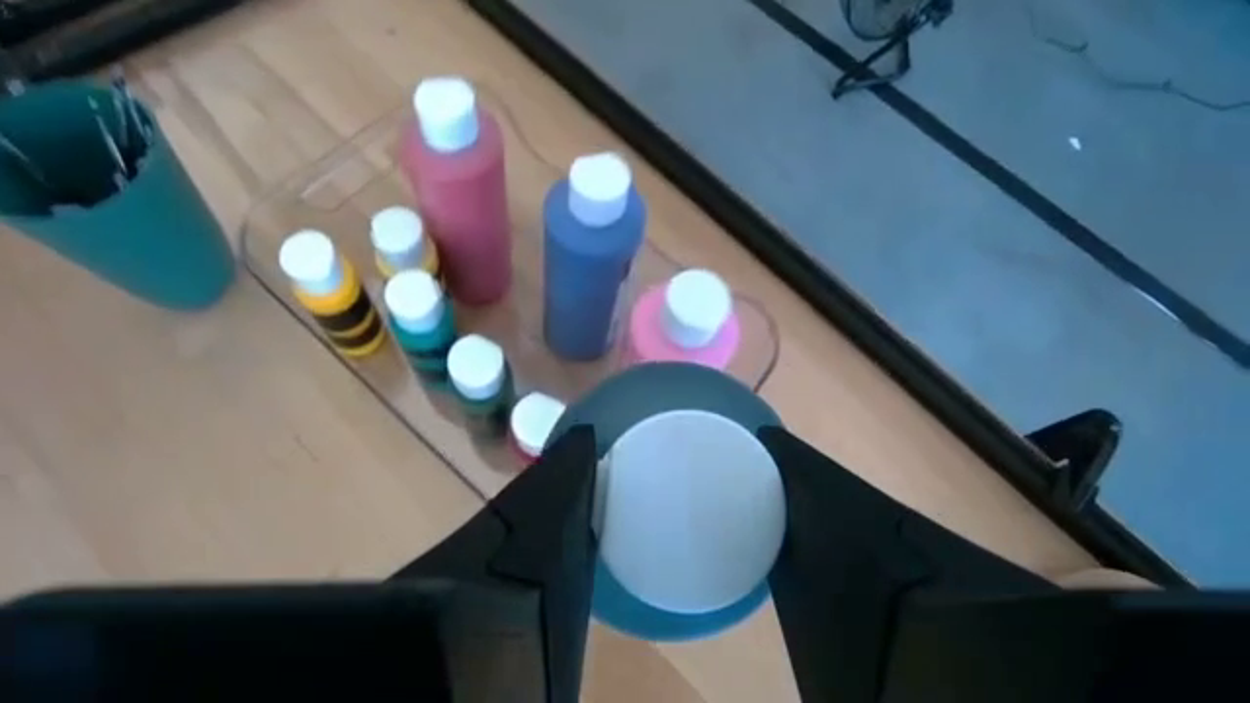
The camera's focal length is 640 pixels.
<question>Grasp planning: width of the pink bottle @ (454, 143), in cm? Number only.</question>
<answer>4.6</answer>
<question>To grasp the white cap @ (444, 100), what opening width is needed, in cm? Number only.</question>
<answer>2.6</answer>
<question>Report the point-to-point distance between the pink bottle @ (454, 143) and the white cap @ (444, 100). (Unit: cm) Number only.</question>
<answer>2.0</answer>
